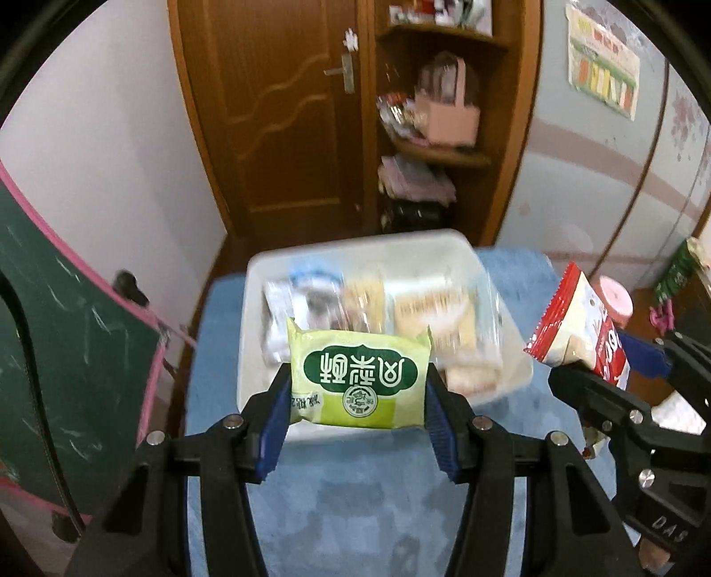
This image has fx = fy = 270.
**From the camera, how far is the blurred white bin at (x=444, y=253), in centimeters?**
40.4 cm

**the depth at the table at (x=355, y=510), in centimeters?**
23.9 cm

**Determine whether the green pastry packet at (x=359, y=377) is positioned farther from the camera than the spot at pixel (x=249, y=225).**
no

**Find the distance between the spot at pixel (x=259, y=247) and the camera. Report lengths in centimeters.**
157.6 cm

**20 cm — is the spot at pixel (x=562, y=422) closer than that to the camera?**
no

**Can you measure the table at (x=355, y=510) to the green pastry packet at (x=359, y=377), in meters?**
0.247 m

